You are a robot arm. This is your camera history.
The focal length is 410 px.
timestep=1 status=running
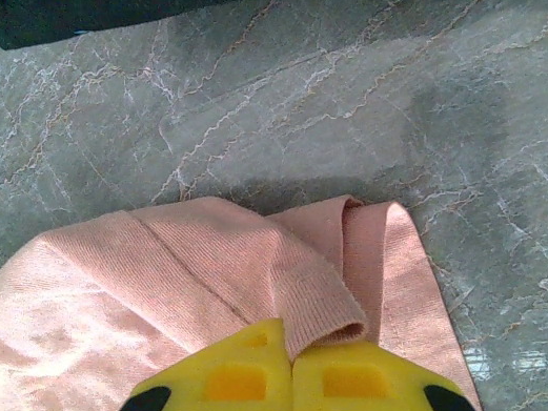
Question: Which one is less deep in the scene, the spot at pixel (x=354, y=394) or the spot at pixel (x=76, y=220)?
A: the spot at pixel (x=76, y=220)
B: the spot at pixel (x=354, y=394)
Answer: B

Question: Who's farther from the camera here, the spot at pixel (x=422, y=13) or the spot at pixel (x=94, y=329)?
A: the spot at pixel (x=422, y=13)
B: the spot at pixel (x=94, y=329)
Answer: B

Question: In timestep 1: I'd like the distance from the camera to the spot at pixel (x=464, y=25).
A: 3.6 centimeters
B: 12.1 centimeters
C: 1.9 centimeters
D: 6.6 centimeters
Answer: B

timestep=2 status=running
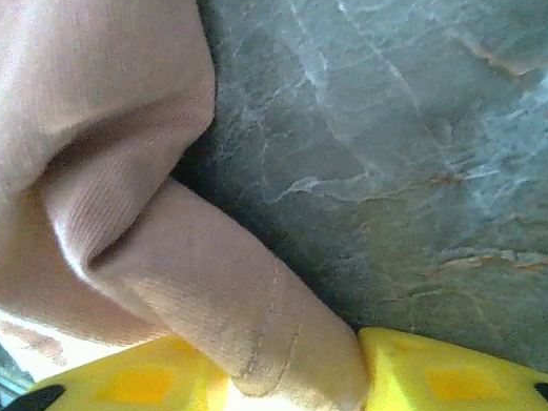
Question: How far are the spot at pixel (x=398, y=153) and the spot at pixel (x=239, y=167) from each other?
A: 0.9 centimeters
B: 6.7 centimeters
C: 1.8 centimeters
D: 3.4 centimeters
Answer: D

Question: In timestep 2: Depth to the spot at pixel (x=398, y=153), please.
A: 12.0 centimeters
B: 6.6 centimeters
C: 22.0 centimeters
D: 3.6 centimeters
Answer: B

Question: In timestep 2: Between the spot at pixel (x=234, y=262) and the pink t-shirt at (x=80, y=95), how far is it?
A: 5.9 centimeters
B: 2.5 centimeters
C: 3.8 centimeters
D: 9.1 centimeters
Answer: C

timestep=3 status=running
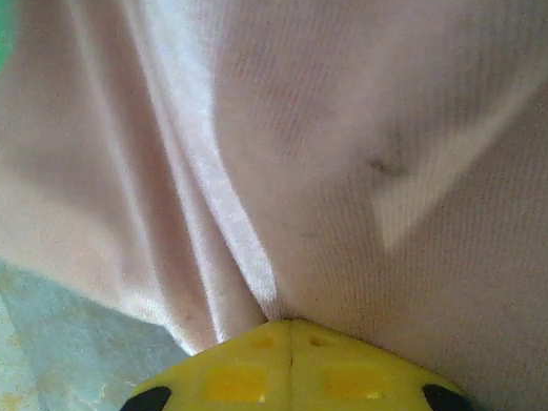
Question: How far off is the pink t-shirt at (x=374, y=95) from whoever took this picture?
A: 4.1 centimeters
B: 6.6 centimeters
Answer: B

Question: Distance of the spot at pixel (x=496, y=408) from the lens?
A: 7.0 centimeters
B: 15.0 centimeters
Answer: A

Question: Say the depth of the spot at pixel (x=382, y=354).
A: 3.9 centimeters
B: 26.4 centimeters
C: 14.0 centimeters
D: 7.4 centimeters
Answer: D

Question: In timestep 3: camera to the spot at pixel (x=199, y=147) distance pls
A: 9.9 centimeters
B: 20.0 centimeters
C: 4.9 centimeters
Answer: A

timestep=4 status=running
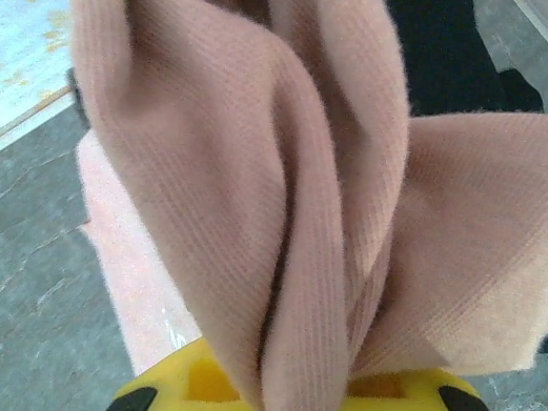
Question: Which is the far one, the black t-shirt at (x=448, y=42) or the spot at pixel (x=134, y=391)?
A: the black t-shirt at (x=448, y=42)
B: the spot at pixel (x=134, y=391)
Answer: A

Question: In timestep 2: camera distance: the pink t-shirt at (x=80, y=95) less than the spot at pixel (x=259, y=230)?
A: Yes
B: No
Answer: A

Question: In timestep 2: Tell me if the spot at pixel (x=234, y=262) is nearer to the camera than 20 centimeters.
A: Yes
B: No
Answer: A

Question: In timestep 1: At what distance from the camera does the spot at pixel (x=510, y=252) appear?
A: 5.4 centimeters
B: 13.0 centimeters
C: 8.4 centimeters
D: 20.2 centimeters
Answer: B

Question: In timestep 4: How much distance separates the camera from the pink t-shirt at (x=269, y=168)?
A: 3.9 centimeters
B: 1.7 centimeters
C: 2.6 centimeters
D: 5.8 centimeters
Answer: D

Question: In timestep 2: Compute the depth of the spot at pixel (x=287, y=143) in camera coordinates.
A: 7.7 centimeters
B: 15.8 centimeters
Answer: A

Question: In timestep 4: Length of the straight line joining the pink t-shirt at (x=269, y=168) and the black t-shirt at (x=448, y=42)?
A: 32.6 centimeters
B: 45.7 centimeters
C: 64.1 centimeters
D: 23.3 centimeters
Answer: D

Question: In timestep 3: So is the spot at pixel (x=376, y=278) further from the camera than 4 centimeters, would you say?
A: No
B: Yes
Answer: B

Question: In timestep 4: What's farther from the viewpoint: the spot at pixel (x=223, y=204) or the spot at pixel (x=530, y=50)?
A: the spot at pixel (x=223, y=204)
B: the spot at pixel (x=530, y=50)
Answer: B

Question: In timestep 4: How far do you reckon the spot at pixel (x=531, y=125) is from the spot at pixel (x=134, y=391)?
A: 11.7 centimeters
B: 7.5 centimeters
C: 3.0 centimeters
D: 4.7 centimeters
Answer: B

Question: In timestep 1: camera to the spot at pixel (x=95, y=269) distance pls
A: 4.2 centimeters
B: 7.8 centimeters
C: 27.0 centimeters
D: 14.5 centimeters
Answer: D

